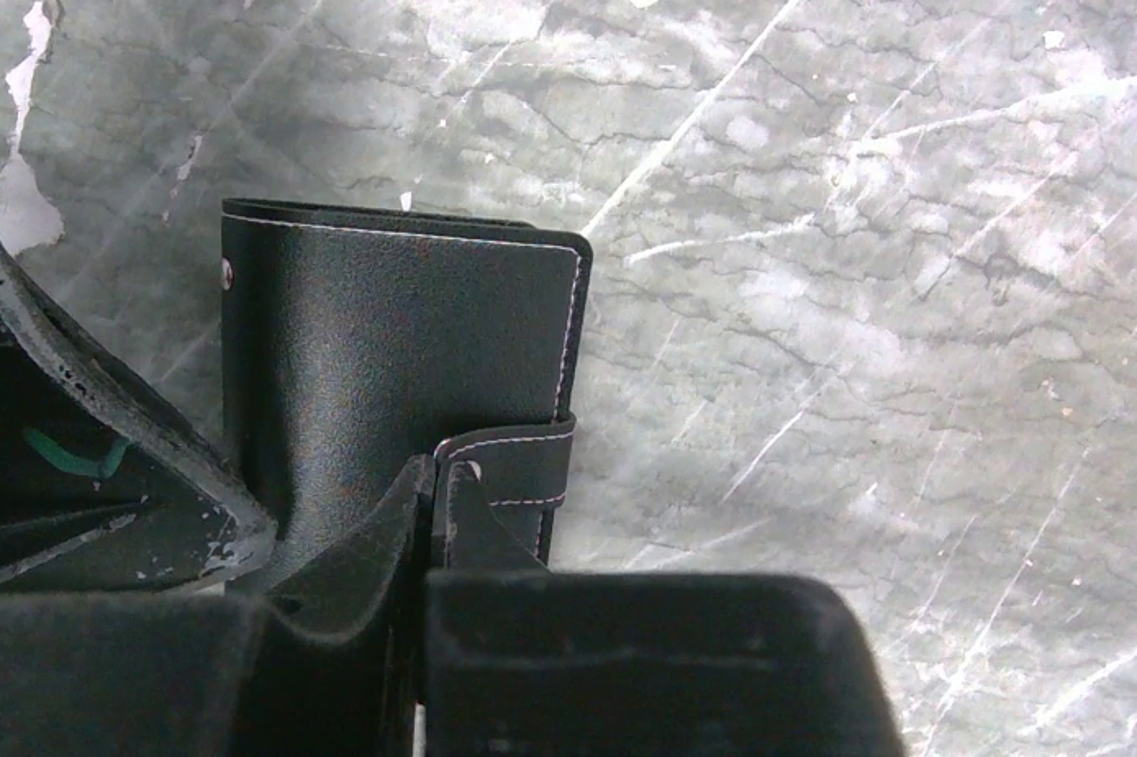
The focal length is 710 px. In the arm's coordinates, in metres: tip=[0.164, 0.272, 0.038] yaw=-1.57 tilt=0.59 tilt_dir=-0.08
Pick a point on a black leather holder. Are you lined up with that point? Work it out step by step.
Black leather holder: at (402, 315)
Going straight down, the gripper lands at: (441, 427)
Offset right in the image ≈ -0.008 m
Offset up in the image ≈ 0.033 m
Image right, in the arm's axes = (cos(yaw), sin(yaw)) = (cos(-1.57), sin(-1.57)) = (0.001, -1.000)
Image up, in the arm's axes = (-sin(yaw), cos(yaw)) = (1.000, 0.001)
Move = offset right × image right + offset up × image up = -0.008 × (0.001, -1.000) + 0.033 × (1.000, 0.001) = (0.033, 0.008) m
Target = tip + move = (0.164, 0.272) + (0.033, 0.008) = (0.197, 0.280) m
Distance to move = √(0.033² + 0.008²) = 0.034 m
Lined up (within 0.02 m)? 0.034 ≥ 0.02, so no
